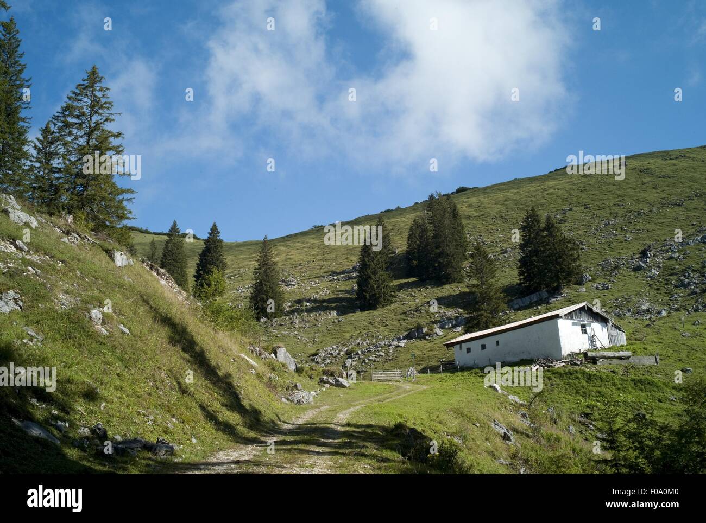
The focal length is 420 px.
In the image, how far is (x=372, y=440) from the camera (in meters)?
16.8

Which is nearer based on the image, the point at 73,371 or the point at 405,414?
the point at 73,371

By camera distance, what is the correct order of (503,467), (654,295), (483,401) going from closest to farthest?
(503,467) → (483,401) → (654,295)

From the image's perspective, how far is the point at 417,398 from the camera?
95.8ft

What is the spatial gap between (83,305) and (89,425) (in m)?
7.03

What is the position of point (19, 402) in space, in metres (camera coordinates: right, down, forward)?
(-8.20, 3.47, 10.39)

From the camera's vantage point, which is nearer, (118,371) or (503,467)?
(118,371)

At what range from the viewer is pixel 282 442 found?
613 inches

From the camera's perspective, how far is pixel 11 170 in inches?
1320

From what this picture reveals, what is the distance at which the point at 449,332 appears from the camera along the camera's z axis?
62469mm

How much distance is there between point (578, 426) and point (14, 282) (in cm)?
3061

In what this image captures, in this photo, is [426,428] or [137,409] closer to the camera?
[137,409]

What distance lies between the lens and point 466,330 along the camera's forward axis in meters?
58.5

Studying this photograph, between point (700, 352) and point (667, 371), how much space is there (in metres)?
5.82

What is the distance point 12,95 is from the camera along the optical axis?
34688 mm

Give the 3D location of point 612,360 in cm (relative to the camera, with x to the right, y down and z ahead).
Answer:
(2283, 873, 3725)

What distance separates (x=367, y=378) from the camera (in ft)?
159

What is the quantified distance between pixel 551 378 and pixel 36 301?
34.9 metres

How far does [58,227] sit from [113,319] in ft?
37.8

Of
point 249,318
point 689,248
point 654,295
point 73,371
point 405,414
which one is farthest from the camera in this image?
point 689,248

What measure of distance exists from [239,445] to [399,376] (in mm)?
34050

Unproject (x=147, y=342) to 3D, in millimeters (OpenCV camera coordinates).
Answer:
(-8564, 3392, 17672)

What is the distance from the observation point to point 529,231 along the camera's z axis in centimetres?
7612
